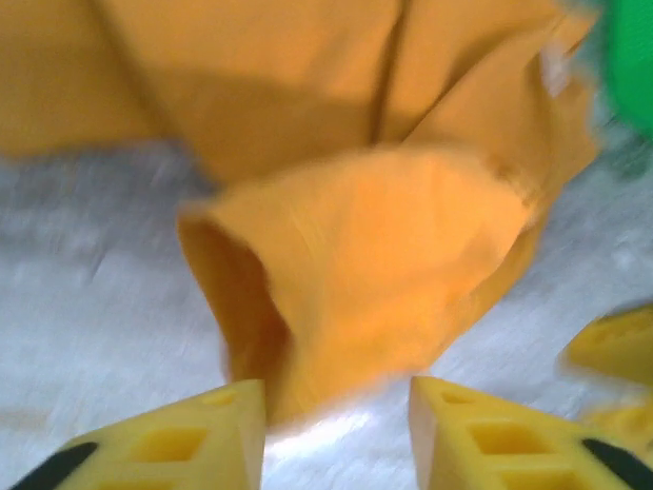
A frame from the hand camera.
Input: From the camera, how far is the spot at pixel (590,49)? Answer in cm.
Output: 42.3 cm.
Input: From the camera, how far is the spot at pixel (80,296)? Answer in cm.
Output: 20.2 cm.
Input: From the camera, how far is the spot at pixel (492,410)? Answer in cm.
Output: 7.2 cm.
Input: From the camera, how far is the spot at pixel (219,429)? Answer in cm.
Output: 6.7 cm.
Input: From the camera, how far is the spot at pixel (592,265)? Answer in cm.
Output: 40.0 cm.
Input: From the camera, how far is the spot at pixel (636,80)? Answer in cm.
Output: 39.4 cm.
